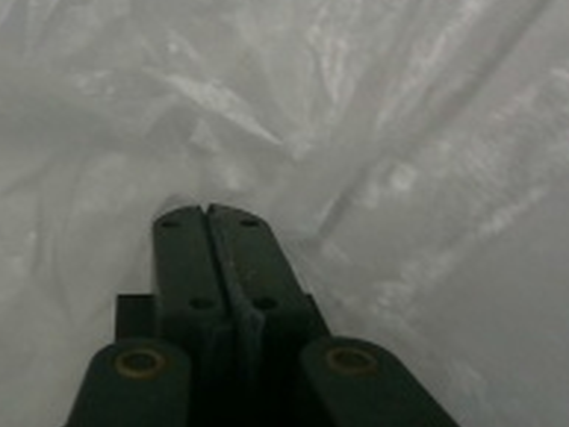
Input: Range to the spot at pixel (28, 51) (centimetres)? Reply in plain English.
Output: 11.5 cm or so.
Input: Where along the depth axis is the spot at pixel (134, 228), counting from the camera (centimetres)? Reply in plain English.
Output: Roughly 10.4 cm.
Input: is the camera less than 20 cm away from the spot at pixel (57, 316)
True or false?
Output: True.
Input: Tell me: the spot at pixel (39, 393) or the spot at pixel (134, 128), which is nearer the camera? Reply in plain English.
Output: Looks like the spot at pixel (39, 393).
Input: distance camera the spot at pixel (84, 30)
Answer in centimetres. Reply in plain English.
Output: Estimated at 11.6 cm.
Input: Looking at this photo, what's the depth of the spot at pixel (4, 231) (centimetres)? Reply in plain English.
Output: It's 11.3 cm away.
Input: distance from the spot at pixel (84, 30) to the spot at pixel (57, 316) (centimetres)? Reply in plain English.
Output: It comes to 5.5 cm.
